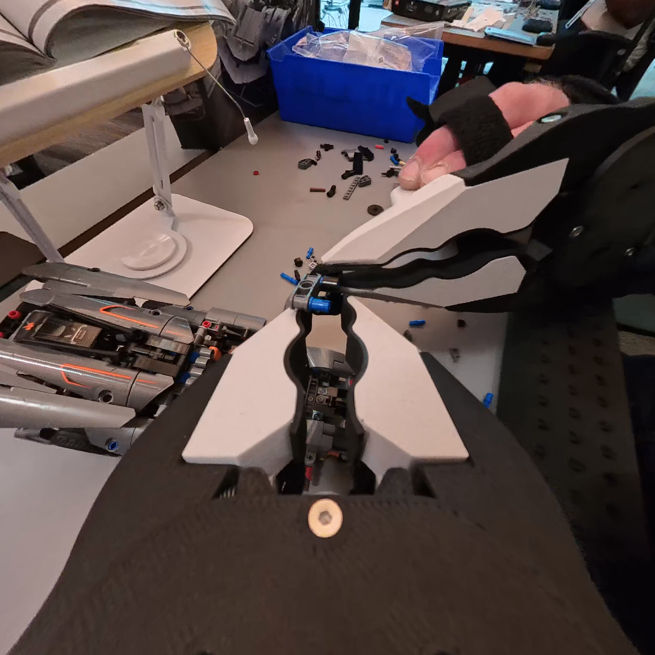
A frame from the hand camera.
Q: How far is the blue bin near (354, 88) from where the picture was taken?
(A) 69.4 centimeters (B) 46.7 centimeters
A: (B) 46.7 centimeters
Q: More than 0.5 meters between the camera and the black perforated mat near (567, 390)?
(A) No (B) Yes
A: (A) No
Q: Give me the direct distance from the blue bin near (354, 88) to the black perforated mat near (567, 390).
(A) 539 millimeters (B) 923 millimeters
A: (A) 539 millimeters
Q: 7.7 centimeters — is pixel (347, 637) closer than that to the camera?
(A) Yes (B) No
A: (A) Yes
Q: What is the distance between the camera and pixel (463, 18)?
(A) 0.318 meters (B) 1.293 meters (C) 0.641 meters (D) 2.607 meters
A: (B) 1.293 meters
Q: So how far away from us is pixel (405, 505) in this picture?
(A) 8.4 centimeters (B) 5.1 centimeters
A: (B) 5.1 centimeters
